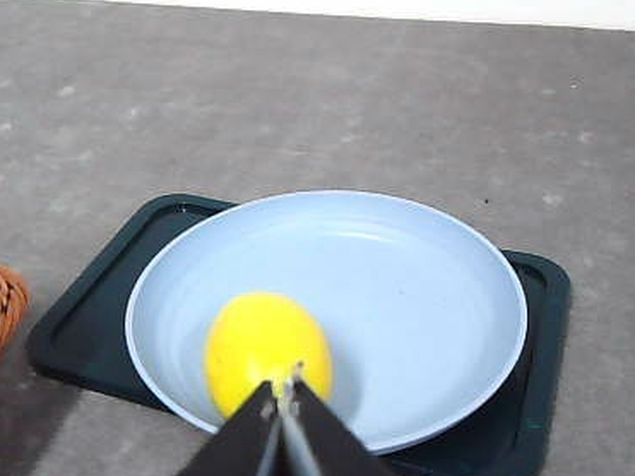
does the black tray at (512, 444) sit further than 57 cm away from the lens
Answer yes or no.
No
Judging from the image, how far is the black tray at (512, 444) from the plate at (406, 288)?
10.7 cm
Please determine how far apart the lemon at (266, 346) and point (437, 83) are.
38.6 cm
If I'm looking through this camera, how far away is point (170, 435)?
36.7 cm
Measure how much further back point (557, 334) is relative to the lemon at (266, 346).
7.4 cm
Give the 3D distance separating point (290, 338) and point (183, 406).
5.7 cm
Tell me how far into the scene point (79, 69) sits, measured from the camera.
70.9 cm
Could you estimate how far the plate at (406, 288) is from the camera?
42.4 cm
